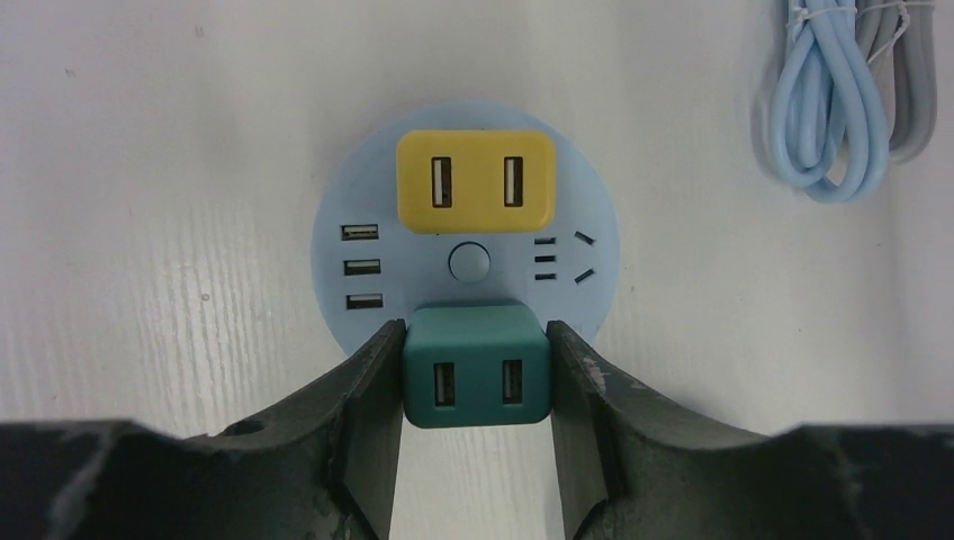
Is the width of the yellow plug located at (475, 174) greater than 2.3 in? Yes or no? no
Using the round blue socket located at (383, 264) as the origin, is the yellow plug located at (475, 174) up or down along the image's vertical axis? up
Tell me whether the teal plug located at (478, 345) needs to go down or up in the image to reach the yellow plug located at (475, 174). up
